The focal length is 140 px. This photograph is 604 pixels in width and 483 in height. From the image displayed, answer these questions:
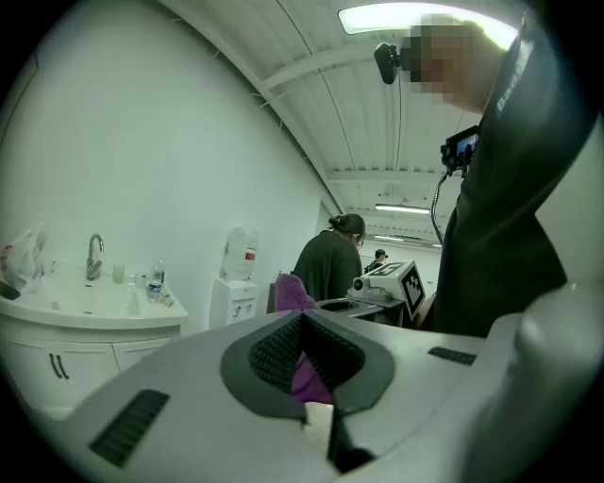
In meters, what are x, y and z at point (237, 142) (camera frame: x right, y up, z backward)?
(-0.627, 0.946, -1.143)

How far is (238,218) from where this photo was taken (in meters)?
1.316

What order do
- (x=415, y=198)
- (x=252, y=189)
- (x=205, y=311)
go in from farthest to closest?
(x=415, y=198), (x=252, y=189), (x=205, y=311)

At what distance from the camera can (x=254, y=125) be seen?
1.253m

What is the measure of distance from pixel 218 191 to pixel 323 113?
1.596m

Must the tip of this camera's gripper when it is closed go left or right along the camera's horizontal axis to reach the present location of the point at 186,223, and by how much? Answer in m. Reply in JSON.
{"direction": "left", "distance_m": 0.887}

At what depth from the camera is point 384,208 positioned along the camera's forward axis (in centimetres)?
280.4

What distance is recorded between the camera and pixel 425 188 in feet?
7.324

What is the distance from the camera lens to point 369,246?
186.64 inches

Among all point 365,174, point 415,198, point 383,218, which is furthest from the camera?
point 383,218

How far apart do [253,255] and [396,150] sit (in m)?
2.430

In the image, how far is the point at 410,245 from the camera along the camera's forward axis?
415.4 cm

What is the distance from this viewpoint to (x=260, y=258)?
5.386 feet

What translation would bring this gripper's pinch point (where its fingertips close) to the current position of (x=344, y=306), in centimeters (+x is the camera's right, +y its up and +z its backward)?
(5.4, -4.3, -8.4)

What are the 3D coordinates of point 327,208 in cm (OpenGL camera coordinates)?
(64.8, 84.1, -354.9)

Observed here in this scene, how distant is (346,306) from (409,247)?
531.0cm

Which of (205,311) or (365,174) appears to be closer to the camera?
(205,311)

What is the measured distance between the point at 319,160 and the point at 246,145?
144.1 centimetres

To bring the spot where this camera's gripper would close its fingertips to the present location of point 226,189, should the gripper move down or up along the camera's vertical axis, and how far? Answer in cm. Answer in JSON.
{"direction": "up", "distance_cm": 52.0}

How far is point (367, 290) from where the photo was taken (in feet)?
0.610

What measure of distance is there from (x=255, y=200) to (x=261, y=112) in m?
1.066

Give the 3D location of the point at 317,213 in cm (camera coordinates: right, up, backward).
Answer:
(31.1, 56.5, -290.5)

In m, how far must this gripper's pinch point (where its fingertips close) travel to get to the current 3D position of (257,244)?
1.228

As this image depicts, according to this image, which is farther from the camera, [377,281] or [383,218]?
[383,218]

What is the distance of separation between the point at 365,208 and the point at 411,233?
71.32 inches

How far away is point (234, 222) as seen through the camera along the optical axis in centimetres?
128.5

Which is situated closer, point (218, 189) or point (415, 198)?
point (218, 189)
